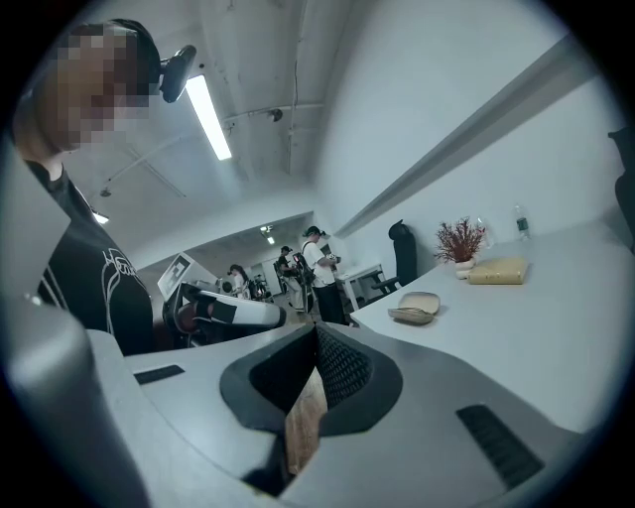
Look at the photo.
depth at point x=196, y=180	7.7 feet
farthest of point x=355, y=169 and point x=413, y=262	point x=355, y=169
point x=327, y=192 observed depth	8.4 feet
